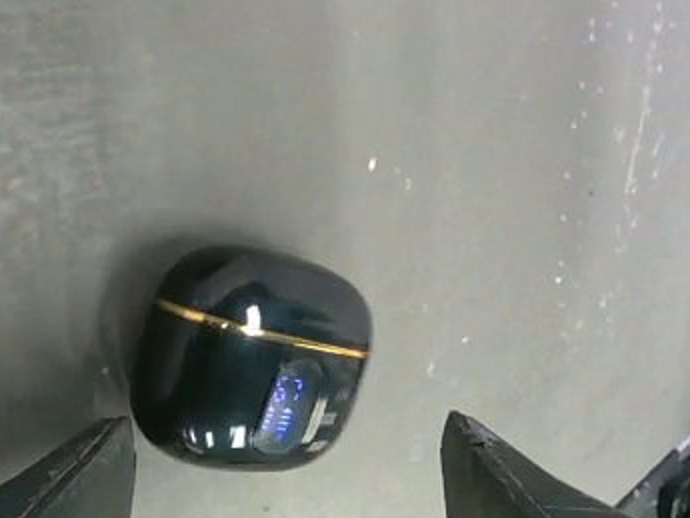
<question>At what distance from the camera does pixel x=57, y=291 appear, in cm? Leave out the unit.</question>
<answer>13.5</answer>
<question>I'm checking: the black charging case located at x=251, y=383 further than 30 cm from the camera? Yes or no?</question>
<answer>No.</answer>
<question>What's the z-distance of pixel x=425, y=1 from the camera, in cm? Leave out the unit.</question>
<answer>19.5</answer>
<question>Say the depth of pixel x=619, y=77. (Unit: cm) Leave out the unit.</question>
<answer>27.9</answer>
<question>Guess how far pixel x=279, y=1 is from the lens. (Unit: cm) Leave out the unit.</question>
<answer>16.2</answer>
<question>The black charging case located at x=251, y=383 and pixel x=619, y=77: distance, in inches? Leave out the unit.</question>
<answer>7.6</answer>
